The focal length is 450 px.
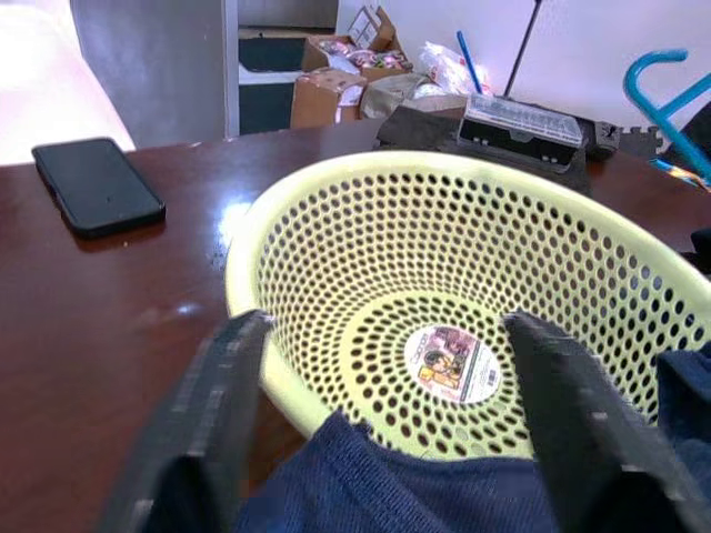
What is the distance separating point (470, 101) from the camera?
610mm

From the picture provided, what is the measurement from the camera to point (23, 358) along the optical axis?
0.280 meters

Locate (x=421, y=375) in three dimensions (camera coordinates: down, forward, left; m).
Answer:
(0.079, 0.318, -0.044)

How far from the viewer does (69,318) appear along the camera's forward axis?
0.309 meters

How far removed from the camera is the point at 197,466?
66 millimetres

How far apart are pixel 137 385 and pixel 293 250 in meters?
0.129

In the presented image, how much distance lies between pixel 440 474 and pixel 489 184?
274mm

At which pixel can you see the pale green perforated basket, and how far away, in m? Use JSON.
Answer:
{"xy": [443, 289], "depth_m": 0.387}

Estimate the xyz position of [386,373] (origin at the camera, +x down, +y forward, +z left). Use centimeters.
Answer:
(7.7, 31.8, -1.9)

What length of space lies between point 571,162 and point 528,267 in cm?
32.2

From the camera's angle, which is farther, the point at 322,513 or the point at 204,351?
the point at 322,513

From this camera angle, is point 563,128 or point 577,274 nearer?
point 577,274

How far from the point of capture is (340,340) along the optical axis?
1.079 ft

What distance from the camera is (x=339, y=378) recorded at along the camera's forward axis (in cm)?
30.8

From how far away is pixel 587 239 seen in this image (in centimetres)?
35.2

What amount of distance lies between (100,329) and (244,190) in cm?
20.6

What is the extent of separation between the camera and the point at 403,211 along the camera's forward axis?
375mm

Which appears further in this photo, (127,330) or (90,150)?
(90,150)
